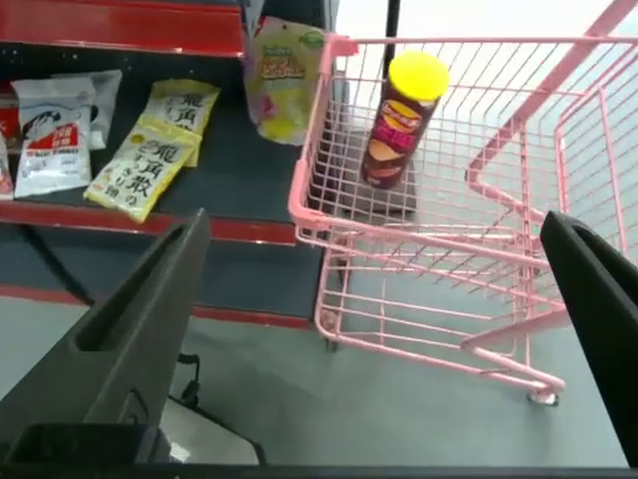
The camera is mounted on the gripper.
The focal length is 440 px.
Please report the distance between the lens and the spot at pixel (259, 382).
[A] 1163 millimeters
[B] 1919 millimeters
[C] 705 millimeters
A
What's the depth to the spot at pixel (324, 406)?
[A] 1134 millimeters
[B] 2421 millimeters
A
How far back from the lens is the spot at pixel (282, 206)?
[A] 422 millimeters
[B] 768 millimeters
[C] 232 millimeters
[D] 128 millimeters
B
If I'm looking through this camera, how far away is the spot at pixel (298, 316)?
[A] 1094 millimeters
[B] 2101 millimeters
A
